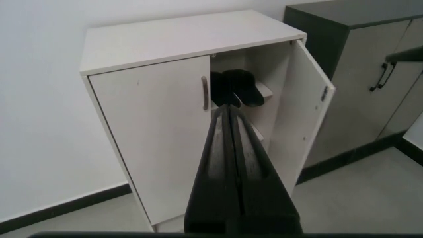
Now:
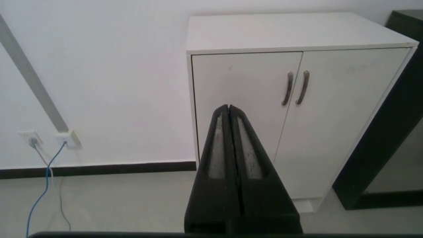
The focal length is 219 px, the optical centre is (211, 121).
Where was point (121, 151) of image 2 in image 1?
[45, 191]
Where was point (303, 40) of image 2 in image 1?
[207, 43]
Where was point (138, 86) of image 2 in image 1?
[46, 115]
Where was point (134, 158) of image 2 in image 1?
[65, 195]
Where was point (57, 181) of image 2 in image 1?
out of view
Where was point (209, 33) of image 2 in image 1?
[109, 47]
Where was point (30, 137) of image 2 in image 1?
out of view
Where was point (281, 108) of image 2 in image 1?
[203, 112]
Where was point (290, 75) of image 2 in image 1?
[203, 79]
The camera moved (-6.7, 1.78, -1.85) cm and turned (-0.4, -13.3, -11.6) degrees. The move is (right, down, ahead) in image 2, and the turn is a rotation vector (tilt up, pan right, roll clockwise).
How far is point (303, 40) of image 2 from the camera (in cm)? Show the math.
In image 1: (207, 43)
Lens distortion: small
With the camera's turn undone = (207, 43) rotated by (0.4, 13.3, 11.6) degrees = (275, 45)
Shift in x = 275 - 303 = -28 px
Pixels from centre = 275 - 211 = 64 px
Depth = (focal length * move right - pixels from centre * move ahead) / shift = (219 * (-6.7) - 64 * (-1.85)) / (-28) = (-1467.3 - (-118.4)) / (-28) = -1348.9 / (-28) = 48.2 cm
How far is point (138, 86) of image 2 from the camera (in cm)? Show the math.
In image 1: (46, 115)
Lens distortion: small
With the camera's turn undone = (46, 115) rotated by (0.4, 13.3, 11.6) degrees = (118, 90)
Shift in x = 118 - 138 = -20 px
Pixels from centre = 118 - 211 = -93 px
Depth = (focal length * move right - pixels from centre * move ahead) / shift = (219 * (-6.7) - (-93) * (-1.85)) / (-20) = (-1467.3 - 172.05) / (-20) = -1639.35 / (-20) = 82.0 cm
